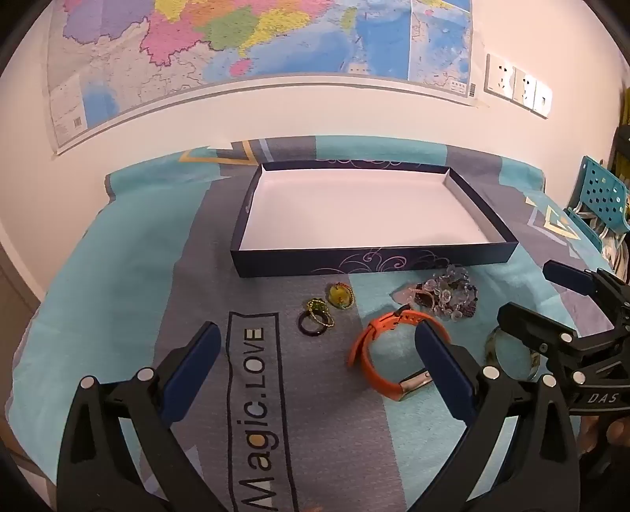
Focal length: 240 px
further back: the point at <399, 216> or the point at <258, 382>: the point at <399, 216>
the point at <119, 200>/the point at <238, 219> closer to camera: the point at <238, 219>
deeper object, the point at <165, 82> vs the point at <506, 196>: the point at <506, 196>
the point at <452, 187> z distance from camera: 327 mm
distance from the point at <452, 187> to the point at <258, 382>: 364 mm
the point at <506, 196>–the point at <119, 200> distance: 730 mm
direct distance the point at <238, 219>–the point at <165, 82>: 319 mm
